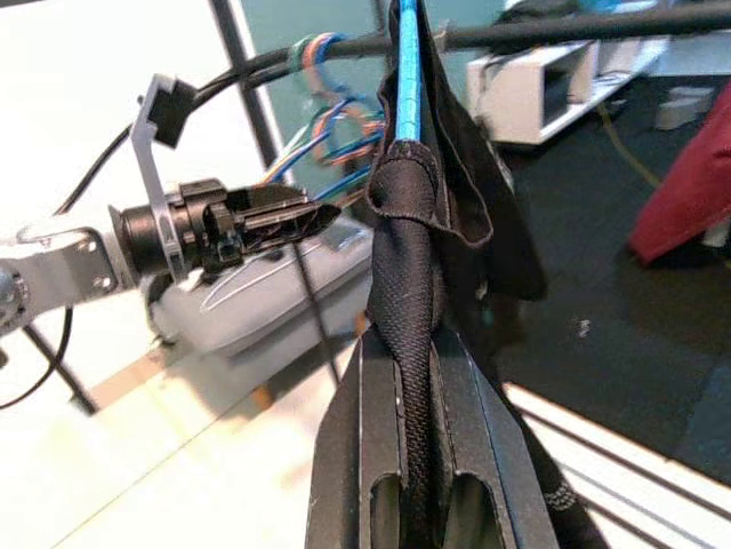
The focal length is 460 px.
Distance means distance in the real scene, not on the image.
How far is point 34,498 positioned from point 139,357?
39.3 centimetres

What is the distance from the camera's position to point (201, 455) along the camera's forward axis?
1069 mm

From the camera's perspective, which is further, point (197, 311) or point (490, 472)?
point (197, 311)

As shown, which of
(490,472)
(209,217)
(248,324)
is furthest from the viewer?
(248,324)

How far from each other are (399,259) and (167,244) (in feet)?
0.786

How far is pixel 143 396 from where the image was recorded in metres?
1.260

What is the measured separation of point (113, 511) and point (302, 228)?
1026 mm

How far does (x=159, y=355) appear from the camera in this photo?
1325mm

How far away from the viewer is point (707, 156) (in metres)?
1.010

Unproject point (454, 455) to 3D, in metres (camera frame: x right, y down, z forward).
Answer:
(0.013, 0.028, 0.066)

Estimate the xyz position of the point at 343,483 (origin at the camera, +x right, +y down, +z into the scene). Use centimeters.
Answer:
(-0.3, 3.1, 6.4)

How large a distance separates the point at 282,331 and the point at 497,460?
1.007 m

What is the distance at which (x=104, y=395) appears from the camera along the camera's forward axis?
1.272m

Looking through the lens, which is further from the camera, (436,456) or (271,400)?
(271,400)

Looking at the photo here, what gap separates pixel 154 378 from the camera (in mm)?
1320

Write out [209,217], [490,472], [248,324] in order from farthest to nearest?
[248,324] > [209,217] > [490,472]

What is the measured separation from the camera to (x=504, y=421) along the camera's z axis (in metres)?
0.071

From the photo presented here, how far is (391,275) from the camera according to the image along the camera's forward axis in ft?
0.292

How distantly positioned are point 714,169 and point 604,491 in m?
0.732

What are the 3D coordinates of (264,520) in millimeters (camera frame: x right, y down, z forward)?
(-200, 522, 923)

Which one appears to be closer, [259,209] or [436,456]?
[436,456]

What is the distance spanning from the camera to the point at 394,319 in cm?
8.3

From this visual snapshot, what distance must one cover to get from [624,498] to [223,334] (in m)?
0.843
